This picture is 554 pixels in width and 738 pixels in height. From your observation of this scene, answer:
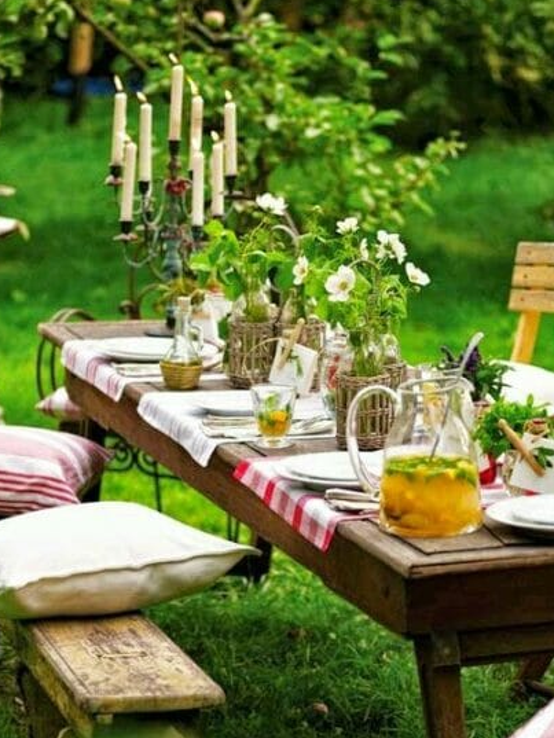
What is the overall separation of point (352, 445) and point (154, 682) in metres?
0.48

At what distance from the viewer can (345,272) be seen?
10.8 ft

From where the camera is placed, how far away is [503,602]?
265 centimetres

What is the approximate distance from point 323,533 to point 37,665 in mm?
526

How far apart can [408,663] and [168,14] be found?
4.34m

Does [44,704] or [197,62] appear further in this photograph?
[197,62]

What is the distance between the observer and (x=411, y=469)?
8.93 ft

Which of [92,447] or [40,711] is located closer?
[40,711]

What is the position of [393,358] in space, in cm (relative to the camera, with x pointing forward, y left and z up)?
(331, -20, 2)

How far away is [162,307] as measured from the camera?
16.8 feet

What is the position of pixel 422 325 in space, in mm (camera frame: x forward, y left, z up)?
(8817, -661, 199)

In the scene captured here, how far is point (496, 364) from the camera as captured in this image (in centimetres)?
326

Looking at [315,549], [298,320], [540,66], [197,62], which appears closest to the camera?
[315,549]

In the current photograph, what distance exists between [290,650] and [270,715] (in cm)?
49

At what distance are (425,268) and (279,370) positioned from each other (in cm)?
649

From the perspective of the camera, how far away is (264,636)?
4622mm

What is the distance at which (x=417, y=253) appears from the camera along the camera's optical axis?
34.7 feet

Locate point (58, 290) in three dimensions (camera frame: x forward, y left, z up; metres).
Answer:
(9.72, 1.09, 0.39)

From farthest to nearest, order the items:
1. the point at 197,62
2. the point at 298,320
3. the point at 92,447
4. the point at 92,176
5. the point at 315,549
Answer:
the point at 92,176
the point at 197,62
the point at 92,447
the point at 298,320
the point at 315,549

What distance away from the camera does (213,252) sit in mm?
3747

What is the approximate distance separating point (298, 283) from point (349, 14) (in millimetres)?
7948

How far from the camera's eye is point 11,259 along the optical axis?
10611mm

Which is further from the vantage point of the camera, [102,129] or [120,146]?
[102,129]
